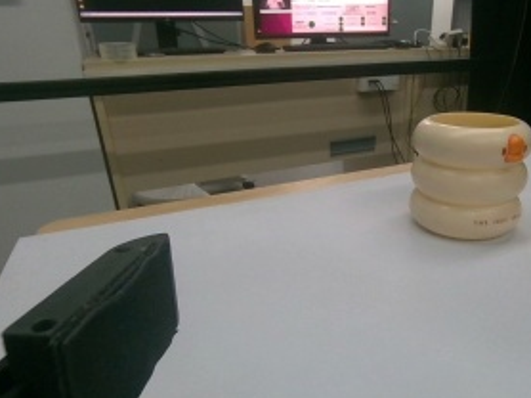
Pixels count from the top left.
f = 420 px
Question: left or right: which way must the cup shift to be centred horizontally in the frame?
[A] left [B] right
Answer: A

Question: Would the cup be narrow enough to fit between fingers spread 3 in apart?
[A] No [B] Yes
Answer: A

